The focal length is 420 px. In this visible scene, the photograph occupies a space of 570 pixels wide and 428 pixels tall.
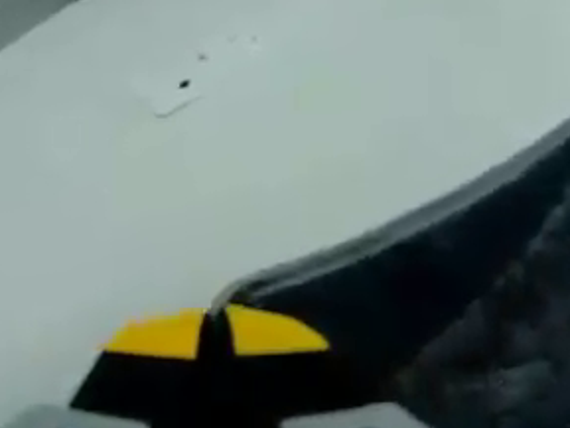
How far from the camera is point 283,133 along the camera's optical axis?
216mm

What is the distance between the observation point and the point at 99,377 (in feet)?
0.271

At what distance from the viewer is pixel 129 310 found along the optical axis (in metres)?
0.170

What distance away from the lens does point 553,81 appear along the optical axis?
17.6 cm

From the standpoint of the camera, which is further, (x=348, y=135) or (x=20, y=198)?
(x=20, y=198)

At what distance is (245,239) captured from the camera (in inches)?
7.03

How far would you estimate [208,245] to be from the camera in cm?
18.3

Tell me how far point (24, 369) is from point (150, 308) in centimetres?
7.4

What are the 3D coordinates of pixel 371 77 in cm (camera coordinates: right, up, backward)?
(5.1, 7.5, -22.3)

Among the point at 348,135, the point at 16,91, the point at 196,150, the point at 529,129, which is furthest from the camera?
the point at 16,91

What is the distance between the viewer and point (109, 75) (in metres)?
0.339

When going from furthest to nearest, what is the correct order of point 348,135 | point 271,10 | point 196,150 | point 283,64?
point 271,10 > point 283,64 > point 196,150 > point 348,135

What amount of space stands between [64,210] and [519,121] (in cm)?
25.5

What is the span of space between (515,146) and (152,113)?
0.227 metres

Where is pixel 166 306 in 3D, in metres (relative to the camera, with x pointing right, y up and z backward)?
(-0.048, -0.040, -0.167)

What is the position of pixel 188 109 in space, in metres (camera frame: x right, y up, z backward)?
(-0.063, 0.067, -0.258)

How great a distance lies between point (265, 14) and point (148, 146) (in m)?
0.163

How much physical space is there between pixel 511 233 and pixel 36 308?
0.213 m

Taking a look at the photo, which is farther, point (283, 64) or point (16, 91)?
point (16, 91)

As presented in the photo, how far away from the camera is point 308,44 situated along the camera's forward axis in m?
0.267

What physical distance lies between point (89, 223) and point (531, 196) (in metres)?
0.213

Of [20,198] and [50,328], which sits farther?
[20,198]

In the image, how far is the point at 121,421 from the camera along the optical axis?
70 mm
